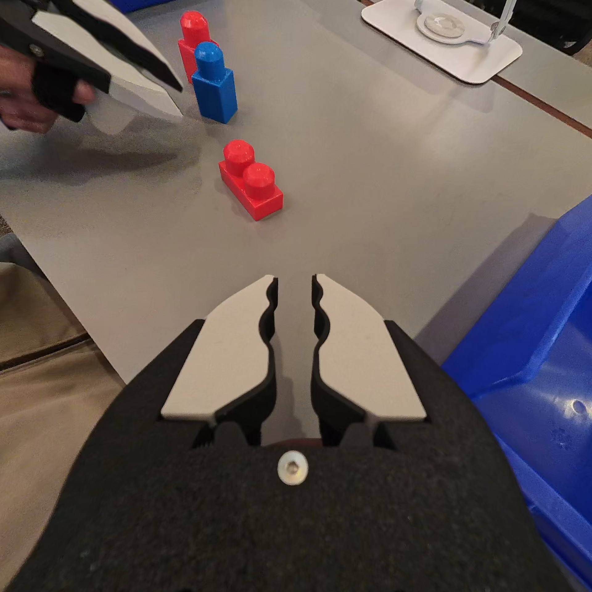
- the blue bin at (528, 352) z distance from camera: 105 mm
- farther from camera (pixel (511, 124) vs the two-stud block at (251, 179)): Pixel (511, 124)
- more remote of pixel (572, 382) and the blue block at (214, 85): The blue block at (214, 85)
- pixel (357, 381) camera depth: 71 mm
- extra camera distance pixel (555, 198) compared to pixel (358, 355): 202 mm
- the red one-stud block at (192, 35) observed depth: 252 mm
